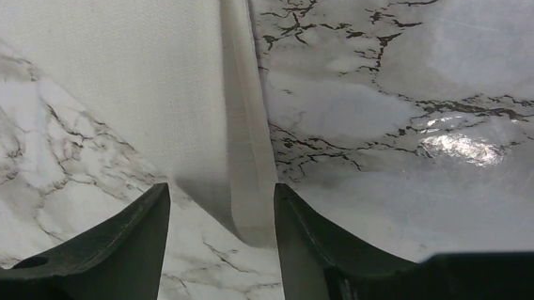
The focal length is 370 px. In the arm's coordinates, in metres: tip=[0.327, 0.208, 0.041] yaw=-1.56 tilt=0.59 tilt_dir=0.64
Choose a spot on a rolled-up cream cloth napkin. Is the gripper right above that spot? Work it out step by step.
Rolled-up cream cloth napkin: at (127, 6)
Spot straight below the gripper: (240, 169)
Error right in the picture ≈ -0.050 m
Error up in the picture ≈ 0.070 m
Picture right, in the arm's axes = (cos(yaw), sin(yaw)) = (cos(-1.56), sin(-1.56)) = (0.011, -1.000)
Picture up, in the arm's axes = (-sin(yaw), cos(yaw)) = (1.000, 0.011)
Move = error right × picture right + error up × picture up = -0.050 × (0.011, -1.000) + 0.070 × (1.000, 0.011) = (0.069, 0.051) m
Goal = tip + move = (0.327, 0.208) + (0.069, 0.051) = (0.396, 0.259) m
Length of the move = √(0.069² + 0.051²) = 0.086 m
Lined up (within 0.02 m)? 0.086 ≥ 0.02, so no
